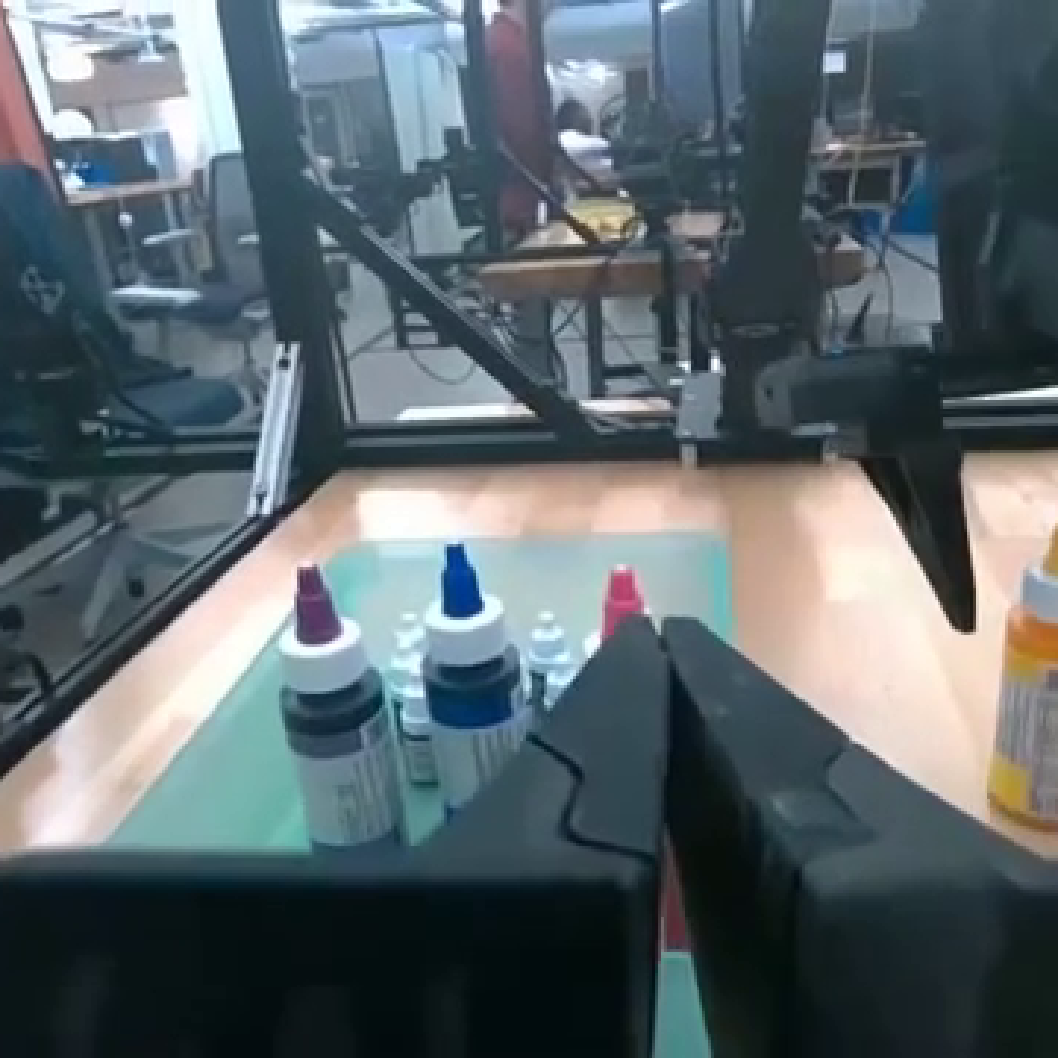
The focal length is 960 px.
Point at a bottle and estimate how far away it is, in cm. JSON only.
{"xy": [1050, 706], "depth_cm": 32.2}
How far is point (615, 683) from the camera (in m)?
0.09
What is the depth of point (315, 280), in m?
0.75
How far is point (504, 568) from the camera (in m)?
0.47
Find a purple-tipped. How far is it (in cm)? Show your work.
Position in the image: (333, 733)
Opposite edges: (284, 717), (383, 699)
Span in pixels = √((383 − 284)² + (717 − 699)²) = 101 px
Physical span ≈ 3.2 cm
Depth = focal length × physical span ÷ span in pixels = 960 × 3.2 ÷ 101 = 30.4 cm
